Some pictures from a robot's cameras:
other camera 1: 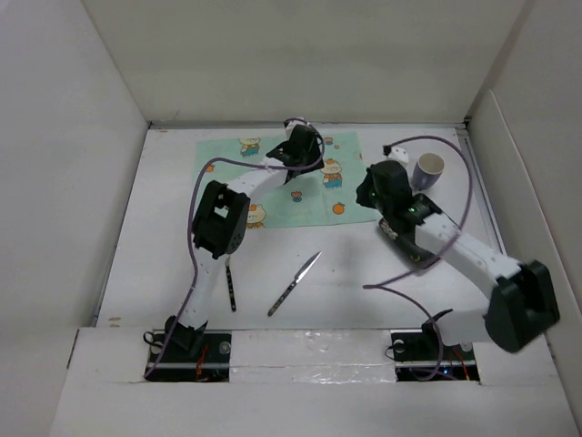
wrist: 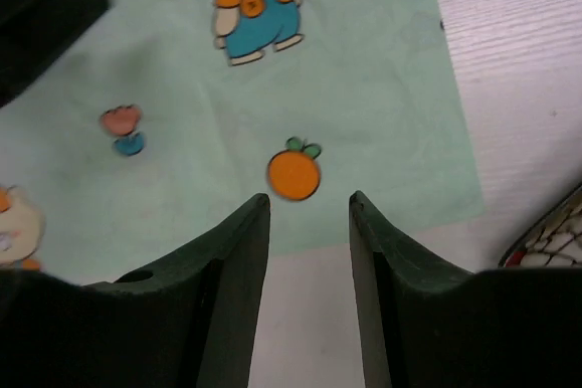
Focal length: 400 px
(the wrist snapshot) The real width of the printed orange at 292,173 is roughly 3.4 centimeters.
